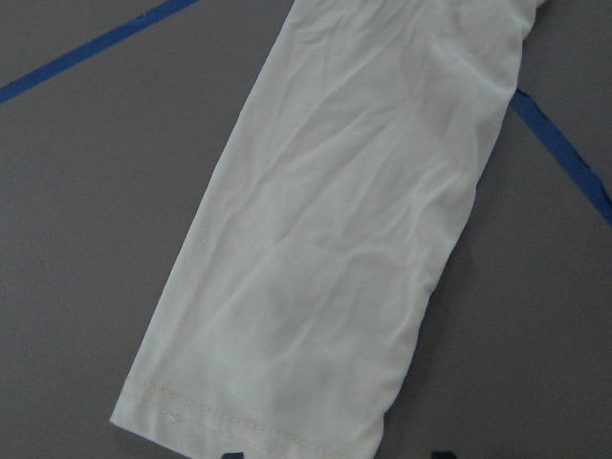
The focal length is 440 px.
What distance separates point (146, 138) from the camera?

21.9 centimeters.

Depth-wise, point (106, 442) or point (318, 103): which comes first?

Point (106, 442) is in front.

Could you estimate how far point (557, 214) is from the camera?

Somewhere near 18.7 centimeters.

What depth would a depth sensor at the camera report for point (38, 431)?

It's roughly 18.4 centimeters from the lens.

